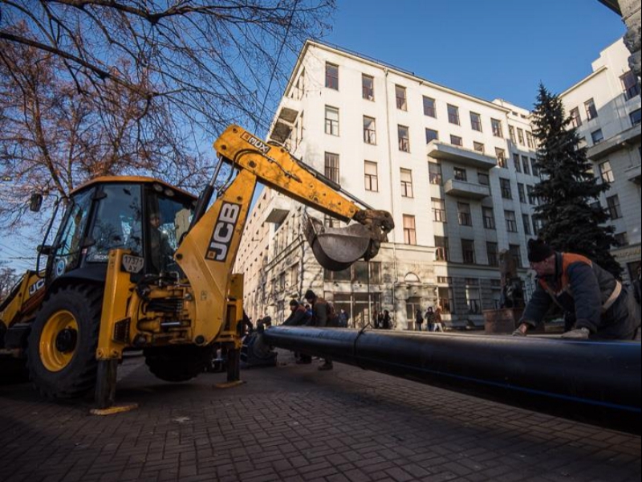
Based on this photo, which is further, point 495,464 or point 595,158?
point 595,158

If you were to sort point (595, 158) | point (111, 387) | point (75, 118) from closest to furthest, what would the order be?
point (111, 387) → point (75, 118) → point (595, 158)

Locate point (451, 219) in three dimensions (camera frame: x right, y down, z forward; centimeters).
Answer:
(1099, -179, 2952)

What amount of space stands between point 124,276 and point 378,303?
20.5 metres

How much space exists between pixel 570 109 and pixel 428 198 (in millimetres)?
17767

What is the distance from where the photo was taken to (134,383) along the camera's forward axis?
708 centimetres

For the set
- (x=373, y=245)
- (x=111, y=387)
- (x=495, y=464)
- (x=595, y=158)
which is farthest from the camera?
(x=595, y=158)

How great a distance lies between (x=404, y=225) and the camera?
26.5m

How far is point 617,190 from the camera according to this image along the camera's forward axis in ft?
77.7

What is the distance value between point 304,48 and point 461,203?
2702 cm

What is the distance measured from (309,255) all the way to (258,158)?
16.7 meters

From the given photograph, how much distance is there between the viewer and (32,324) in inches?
207

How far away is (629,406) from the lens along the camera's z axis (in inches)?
64.2

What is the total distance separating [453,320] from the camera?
86.0 feet

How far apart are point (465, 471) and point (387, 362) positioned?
155 centimetres

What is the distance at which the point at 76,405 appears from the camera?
16.6ft

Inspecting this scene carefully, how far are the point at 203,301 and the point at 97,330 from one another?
4.51 feet

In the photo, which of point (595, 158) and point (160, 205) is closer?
point (160, 205)

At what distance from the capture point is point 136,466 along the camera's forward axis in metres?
2.90

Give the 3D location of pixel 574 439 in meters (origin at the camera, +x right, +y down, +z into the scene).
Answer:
(2.36, 1.85, 3.27)

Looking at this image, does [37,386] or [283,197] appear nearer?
[37,386]

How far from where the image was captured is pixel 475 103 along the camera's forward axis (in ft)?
113

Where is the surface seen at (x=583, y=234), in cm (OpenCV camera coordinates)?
(1354, -35, 1805)
